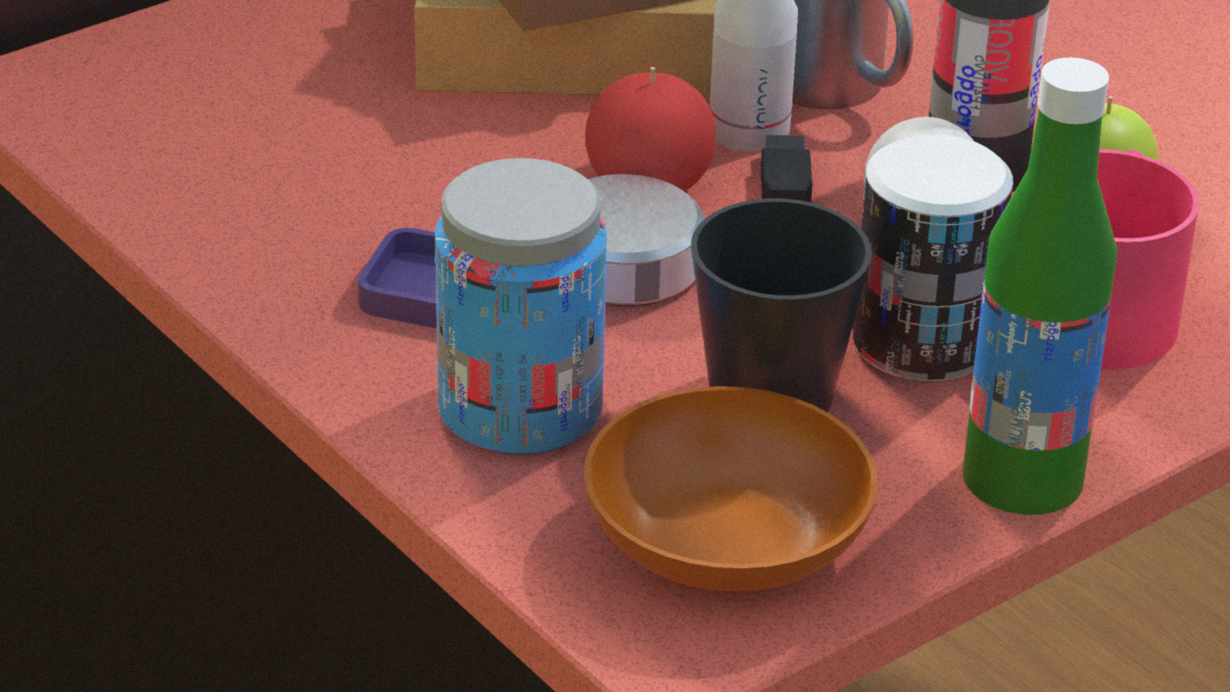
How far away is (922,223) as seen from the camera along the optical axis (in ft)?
4.851

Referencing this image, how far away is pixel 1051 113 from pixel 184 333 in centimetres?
50.0

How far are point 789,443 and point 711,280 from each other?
8.9cm

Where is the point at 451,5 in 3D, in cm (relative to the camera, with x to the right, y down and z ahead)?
(-9.5, -19.8, 173.3)

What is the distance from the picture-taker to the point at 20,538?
201.2 cm

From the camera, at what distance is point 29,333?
1.929 meters

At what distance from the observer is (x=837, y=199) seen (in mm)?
1679

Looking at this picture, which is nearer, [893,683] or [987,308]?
[987,308]

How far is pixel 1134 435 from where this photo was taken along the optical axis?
1506 millimetres

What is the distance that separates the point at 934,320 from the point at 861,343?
2.00 inches

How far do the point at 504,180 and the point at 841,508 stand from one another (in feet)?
0.748

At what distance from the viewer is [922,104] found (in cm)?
176.6

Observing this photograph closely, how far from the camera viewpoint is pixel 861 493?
142.0 centimetres

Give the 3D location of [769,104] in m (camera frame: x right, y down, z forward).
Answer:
(0.088, -0.138, 1.702)

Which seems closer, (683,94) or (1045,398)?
(1045,398)

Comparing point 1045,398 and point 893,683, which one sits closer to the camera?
point 1045,398

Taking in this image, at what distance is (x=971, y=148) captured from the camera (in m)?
1.518
